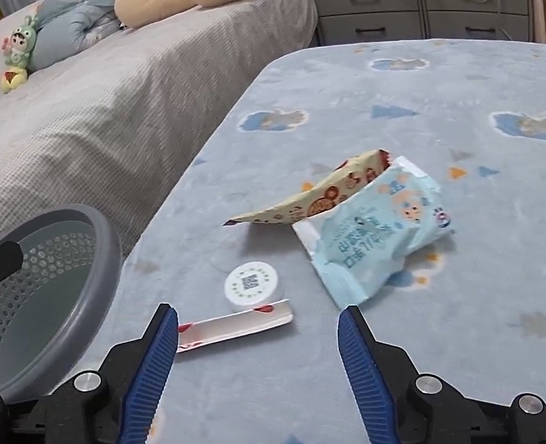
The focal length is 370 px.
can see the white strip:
true
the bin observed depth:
28.8 cm
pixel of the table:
x=526, y=358
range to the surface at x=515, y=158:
27.5 cm
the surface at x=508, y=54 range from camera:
43.0 cm
